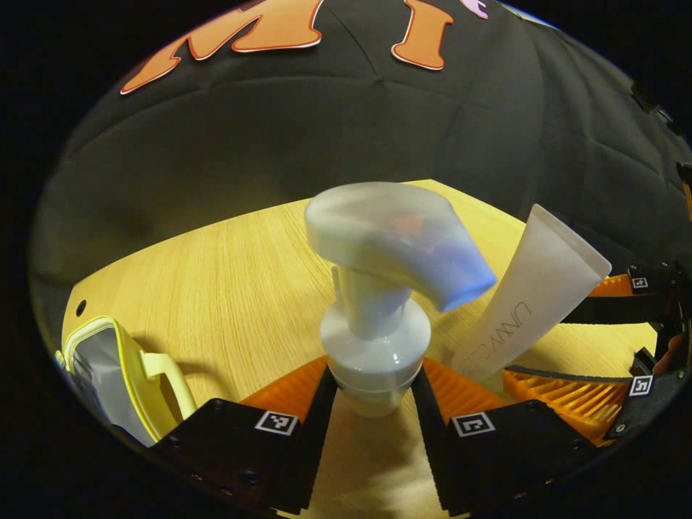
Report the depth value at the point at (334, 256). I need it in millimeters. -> 62
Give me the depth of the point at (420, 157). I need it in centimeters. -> 46.4
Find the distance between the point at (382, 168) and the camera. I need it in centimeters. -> 48.8
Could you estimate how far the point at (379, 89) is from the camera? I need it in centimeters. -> 34.6
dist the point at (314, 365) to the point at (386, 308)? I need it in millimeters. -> 84
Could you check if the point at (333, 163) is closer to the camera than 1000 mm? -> yes
